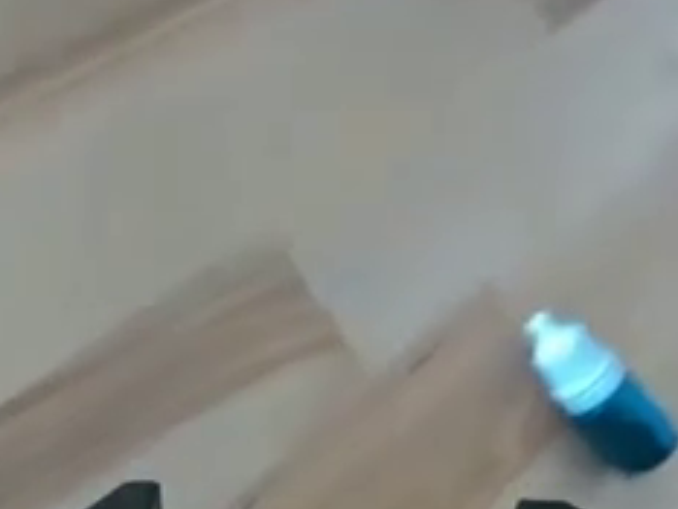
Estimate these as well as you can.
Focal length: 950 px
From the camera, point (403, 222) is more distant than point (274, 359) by 1.7 in.
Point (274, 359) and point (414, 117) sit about 3.9 in from each other.
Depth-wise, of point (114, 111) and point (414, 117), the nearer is point (114, 111).
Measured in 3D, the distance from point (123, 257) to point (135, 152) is 1.1 in.
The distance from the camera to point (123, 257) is 8.7 in.
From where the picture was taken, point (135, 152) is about 9.1 in away.
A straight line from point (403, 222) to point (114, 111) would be 3.7 in long.
